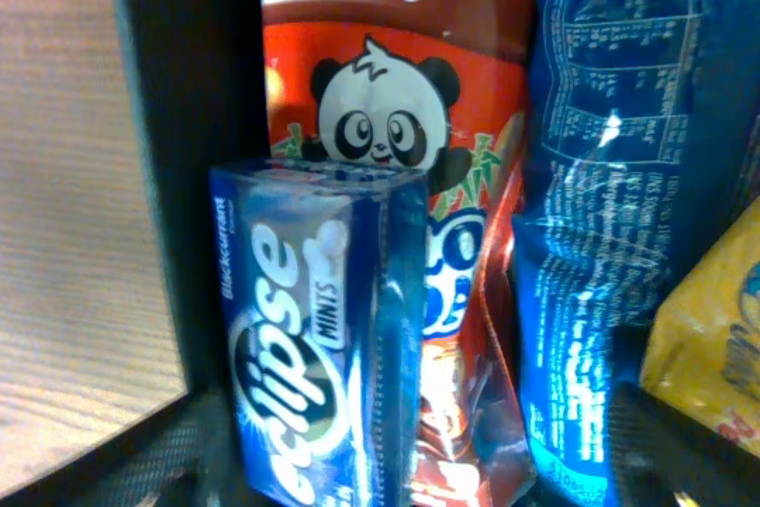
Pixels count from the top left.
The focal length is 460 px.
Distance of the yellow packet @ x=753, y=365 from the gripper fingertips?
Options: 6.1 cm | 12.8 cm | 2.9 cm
6.1 cm
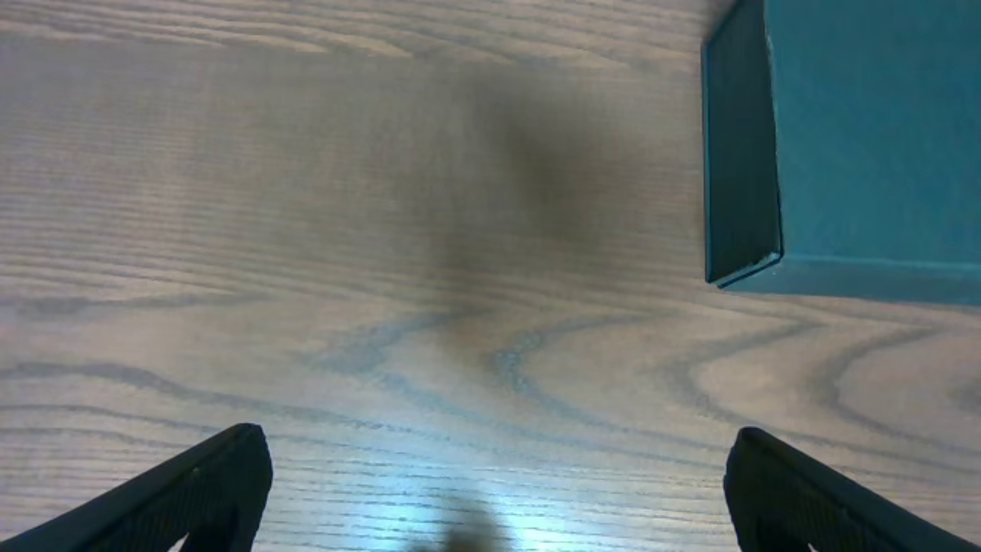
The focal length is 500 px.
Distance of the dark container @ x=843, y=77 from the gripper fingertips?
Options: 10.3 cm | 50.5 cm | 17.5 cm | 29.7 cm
29.7 cm
